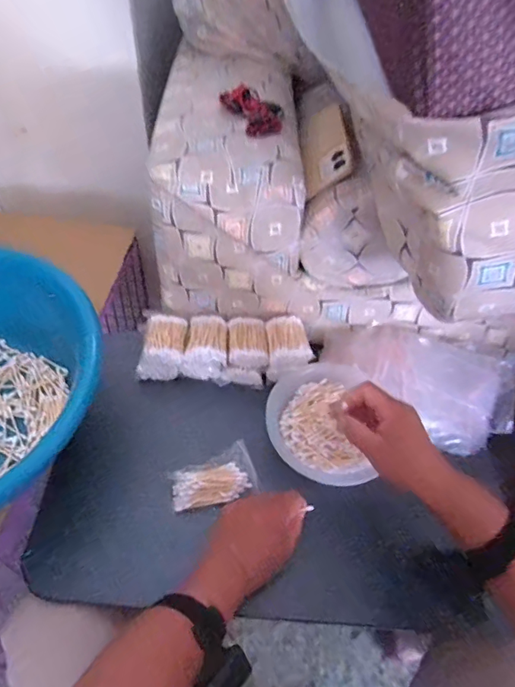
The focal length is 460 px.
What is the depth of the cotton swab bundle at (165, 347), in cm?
67.7
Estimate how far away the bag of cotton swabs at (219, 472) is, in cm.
57.2
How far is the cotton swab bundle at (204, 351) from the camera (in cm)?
67.9
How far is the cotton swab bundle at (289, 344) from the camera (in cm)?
68.0
